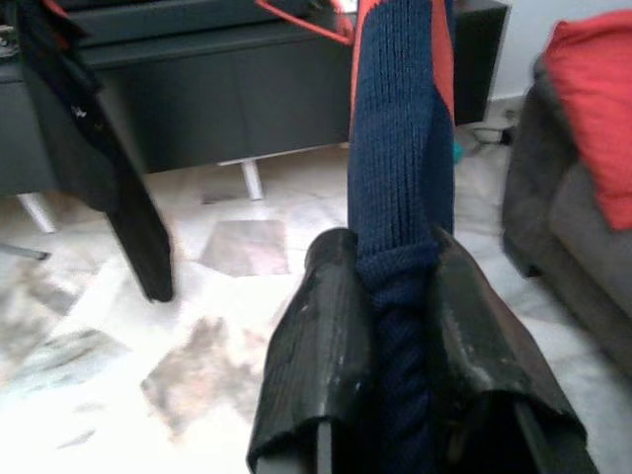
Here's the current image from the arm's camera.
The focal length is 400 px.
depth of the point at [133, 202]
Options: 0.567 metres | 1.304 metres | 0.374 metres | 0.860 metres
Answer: 0.860 metres
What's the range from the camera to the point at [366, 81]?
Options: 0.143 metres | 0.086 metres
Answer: 0.086 metres
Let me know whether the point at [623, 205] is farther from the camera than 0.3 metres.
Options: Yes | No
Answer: Yes
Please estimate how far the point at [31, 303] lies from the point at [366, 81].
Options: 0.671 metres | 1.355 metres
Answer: 1.355 metres
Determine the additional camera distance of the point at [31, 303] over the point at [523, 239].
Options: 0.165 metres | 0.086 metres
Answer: 0.165 metres
